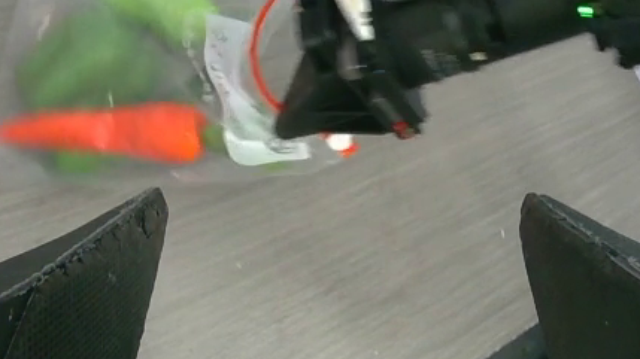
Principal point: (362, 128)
Output the position of the orange carrot minus the position of the fingertips, along camera axes x right, y down, z forward, in centimetres. Answer: -20.5, -1.8, 28.2
In the camera's frame, with x right, y down, z forward, what is the (x, y, z) position of the white label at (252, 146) in centimetres? Answer: -7.3, 1.2, 39.3
